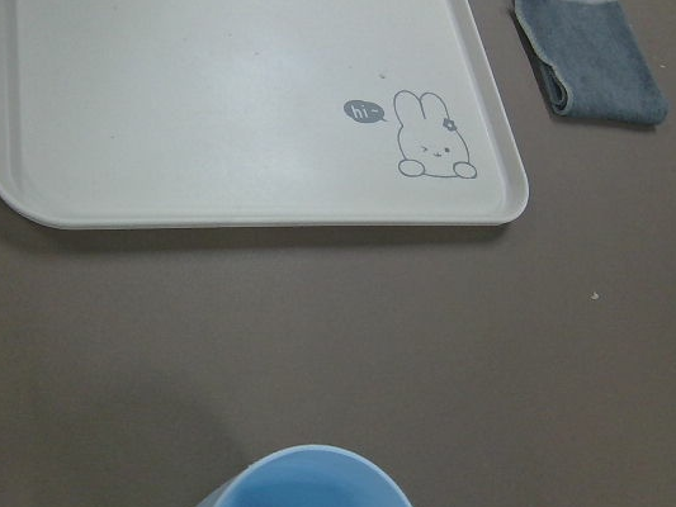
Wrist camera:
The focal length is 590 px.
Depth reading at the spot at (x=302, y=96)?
I'd estimate 0.345 m.

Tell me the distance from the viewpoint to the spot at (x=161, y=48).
I'd say 0.314 m.

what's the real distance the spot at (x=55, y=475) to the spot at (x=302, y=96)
Somewhere around 0.233 m.

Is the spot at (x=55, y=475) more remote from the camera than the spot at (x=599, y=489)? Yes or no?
no

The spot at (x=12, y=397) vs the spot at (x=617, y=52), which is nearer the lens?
Closer: the spot at (x=12, y=397)

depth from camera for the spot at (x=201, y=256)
Depth: 0.280 m.

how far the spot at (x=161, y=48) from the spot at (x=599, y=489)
Roughly 0.341 m.

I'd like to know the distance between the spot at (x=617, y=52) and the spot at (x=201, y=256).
My estimate is 0.406 m.

